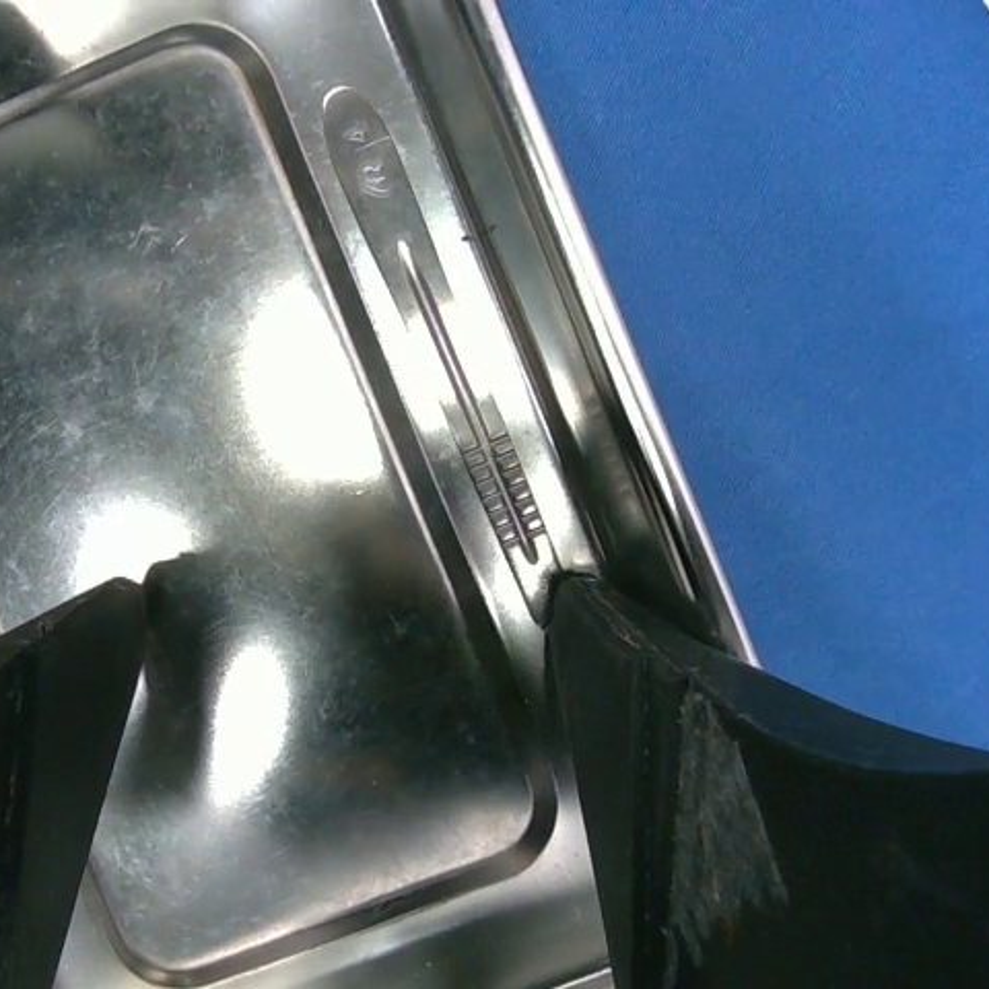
In image terms, is the blue cloth at pixel (812,180) left of the end effector?
Answer: no
What is the forward (approach-axis) distance from the jaw tips to the blue cloth at pixel (812,180) in inches? Answer in a sentence.
Answer: Moving straight along its axis, the tool tip reaches the level of the blue cloth at pixel (812,180) after 2.1 in.
